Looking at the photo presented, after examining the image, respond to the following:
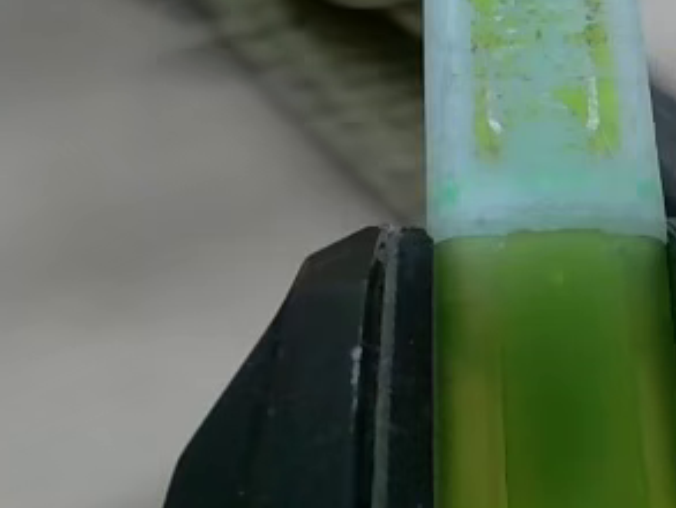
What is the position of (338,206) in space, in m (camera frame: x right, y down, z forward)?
(0.000, -0.012, 0.229)

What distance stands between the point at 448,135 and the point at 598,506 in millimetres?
40

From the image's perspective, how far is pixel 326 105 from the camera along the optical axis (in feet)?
0.73

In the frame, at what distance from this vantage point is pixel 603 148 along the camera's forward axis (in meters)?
0.09

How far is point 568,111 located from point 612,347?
26mm

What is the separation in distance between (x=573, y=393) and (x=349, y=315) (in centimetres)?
2.3

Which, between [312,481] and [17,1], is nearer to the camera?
[312,481]

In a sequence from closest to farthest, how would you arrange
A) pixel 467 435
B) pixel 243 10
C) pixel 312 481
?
1. pixel 312 481
2. pixel 467 435
3. pixel 243 10

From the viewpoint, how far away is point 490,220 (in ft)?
0.30

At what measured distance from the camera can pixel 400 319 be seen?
0.08 meters

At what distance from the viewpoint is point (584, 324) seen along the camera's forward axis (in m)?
0.09

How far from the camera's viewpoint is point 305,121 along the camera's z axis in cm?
24.2

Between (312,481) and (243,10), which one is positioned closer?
(312,481)

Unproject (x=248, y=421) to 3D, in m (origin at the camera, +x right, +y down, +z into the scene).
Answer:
(-0.006, 0.012, 0.069)

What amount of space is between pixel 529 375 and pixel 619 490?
0.01m

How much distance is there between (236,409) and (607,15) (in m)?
0.06

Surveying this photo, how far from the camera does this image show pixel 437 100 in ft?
0.32

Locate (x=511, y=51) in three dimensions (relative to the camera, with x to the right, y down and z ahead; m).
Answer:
(0.019, -0.022, 0.097)

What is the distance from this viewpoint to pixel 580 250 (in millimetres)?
88

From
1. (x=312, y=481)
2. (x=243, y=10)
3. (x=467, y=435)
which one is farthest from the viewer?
(x=243, y=10)

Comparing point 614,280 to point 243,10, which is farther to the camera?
point 243,10

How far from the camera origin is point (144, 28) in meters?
0.26
